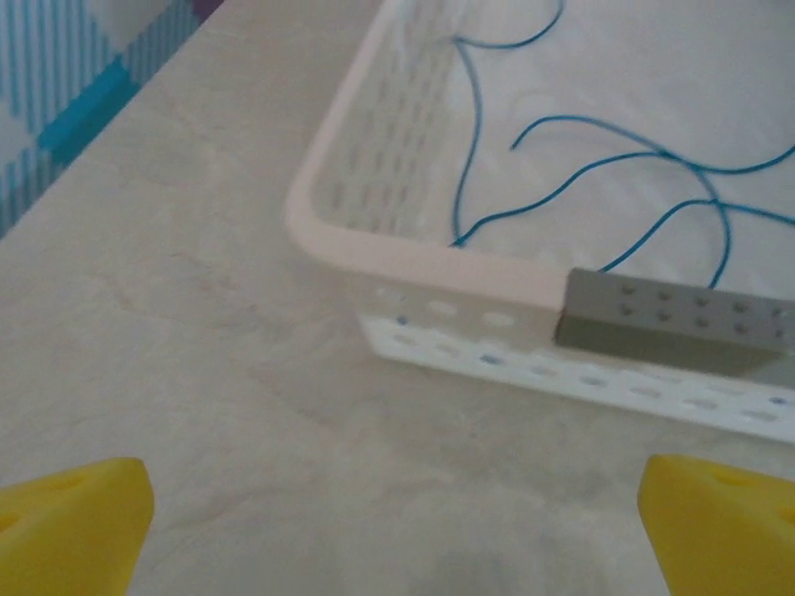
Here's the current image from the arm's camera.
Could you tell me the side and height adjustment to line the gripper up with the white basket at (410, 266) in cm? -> Right: 0.3 centimetres, up: 3.4 centimetres
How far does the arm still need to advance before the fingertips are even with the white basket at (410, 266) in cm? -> 2.7 centimetres
